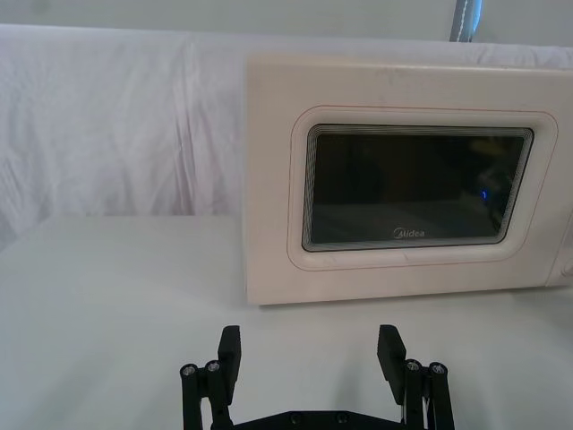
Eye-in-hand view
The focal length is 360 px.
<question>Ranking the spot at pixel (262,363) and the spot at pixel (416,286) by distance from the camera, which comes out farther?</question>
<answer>The spot at pixel (416,286).</answer>
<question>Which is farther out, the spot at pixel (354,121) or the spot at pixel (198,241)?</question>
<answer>I think the spot at pixel (198,241).</answer>
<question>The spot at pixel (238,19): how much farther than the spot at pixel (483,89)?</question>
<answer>by 49.4 cm</answer>
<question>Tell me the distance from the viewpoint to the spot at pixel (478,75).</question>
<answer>About 30.5 cm.</answer>
